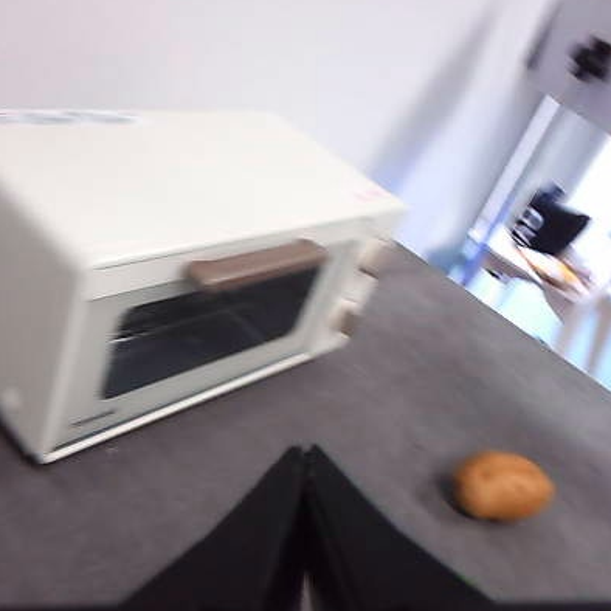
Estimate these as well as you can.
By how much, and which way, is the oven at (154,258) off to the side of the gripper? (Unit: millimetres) The arm's lateral step to align the jaws with the oven at (154,258) is 98 millimetres to the left.
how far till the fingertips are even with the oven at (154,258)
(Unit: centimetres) Along the tool axis, the oven at (154,258) sits beyond the tool tip by 34.0 centimetres.
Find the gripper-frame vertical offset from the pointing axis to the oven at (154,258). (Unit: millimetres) In the tool frame, the vertical correction needed to align with the oven at (154,258) is 47 millimetres down.
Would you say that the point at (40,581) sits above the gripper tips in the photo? No.
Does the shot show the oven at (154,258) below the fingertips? No.
